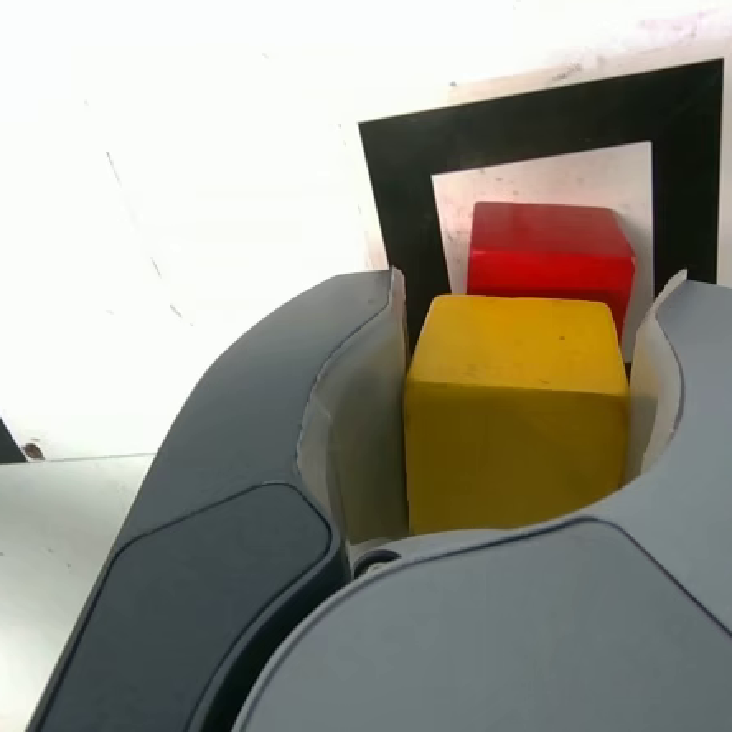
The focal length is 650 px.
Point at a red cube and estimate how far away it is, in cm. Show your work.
Position in the image: (553, 251)
Endpoints: (468, 243), (636, 276)
Apparent size = √((636 - 468)² + (276 - 243)²) = 171 px
Actual size ≈ 4.1 cm
Depth = focal length × actual size / apparent size = 650 × 4.1 / 171 = 15.6 cm
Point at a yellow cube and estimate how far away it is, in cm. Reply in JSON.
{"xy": [515, 411], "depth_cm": 11.3}
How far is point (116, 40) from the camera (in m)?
0.180
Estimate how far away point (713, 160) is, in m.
0.175
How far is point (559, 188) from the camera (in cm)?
18.4
